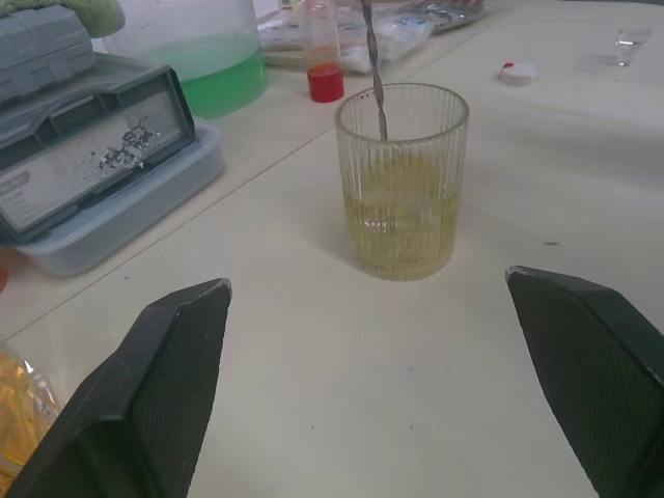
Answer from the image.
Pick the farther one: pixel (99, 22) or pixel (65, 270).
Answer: pixel (99, 22)
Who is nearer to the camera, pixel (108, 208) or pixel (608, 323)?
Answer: pixel (608, 323)
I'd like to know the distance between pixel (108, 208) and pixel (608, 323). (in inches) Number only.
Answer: 11.9
